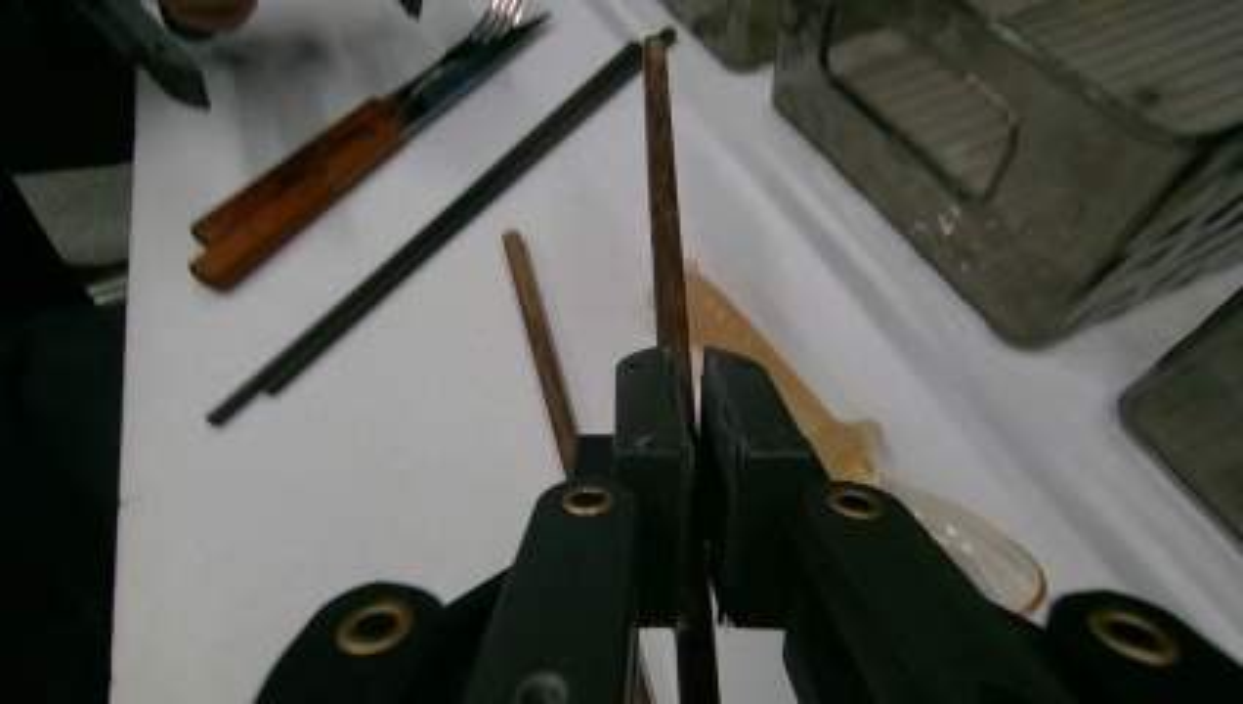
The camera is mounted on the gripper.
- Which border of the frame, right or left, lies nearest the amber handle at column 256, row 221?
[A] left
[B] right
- [A] left
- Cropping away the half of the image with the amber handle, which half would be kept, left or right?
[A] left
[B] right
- [B] right
